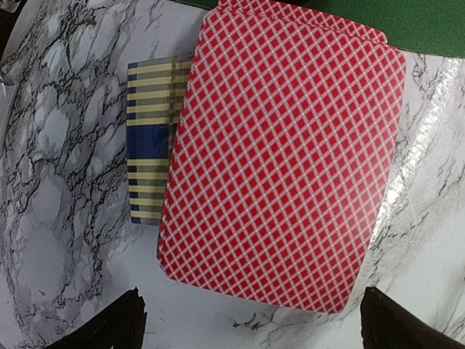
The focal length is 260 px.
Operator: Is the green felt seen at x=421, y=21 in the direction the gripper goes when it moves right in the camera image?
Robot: yes
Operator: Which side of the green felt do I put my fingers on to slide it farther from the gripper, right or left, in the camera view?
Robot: left
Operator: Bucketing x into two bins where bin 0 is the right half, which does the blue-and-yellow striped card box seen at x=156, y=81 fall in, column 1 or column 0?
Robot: column 1
